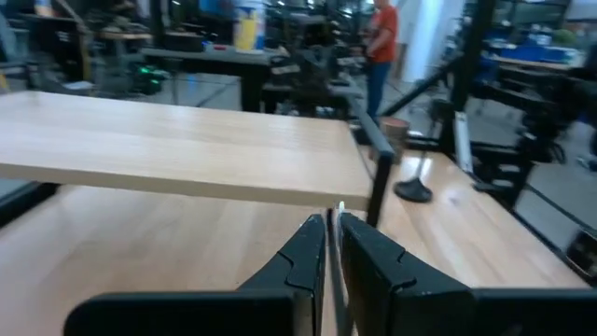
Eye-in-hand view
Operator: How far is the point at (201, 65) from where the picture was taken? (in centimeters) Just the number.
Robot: 106.3
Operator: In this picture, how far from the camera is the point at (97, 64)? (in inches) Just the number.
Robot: 146.7
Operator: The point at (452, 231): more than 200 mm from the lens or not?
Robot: yes
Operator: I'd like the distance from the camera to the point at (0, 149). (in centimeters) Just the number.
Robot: 21.4
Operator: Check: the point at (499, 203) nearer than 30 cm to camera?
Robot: no
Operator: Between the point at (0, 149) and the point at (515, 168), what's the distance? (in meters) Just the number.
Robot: 0.947
